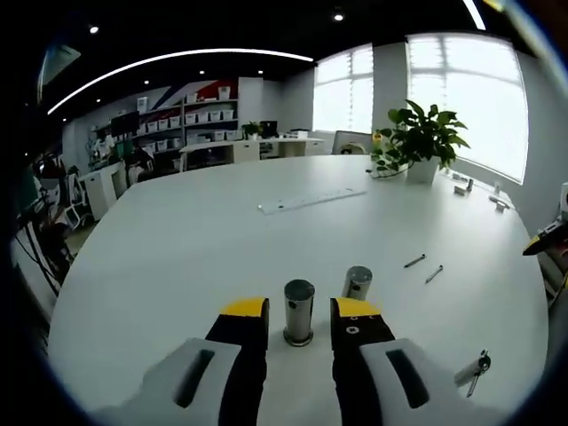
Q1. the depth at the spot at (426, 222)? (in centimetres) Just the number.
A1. 34.7

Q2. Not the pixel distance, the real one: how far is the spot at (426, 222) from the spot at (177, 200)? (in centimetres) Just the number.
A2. 61.3

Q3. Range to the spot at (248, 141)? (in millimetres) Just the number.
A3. 2580

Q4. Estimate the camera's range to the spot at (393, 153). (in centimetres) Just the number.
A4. 65.1

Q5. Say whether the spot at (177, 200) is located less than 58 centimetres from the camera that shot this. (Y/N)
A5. Y.

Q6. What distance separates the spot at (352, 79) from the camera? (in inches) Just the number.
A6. 105.9

